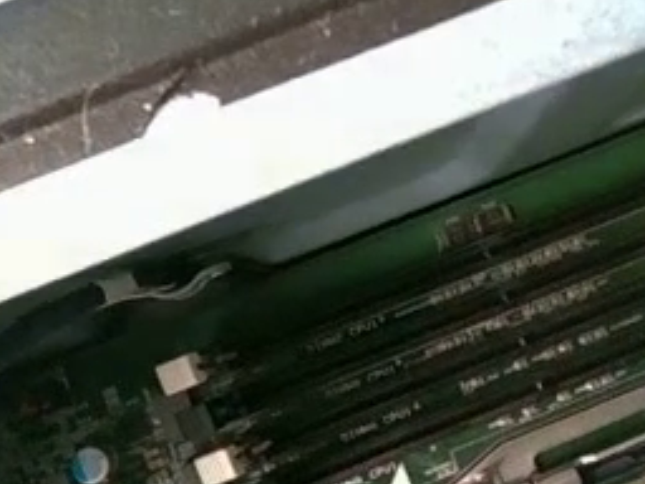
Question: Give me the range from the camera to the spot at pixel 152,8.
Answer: About 0.071m.

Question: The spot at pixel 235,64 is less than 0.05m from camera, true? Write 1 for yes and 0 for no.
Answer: 0

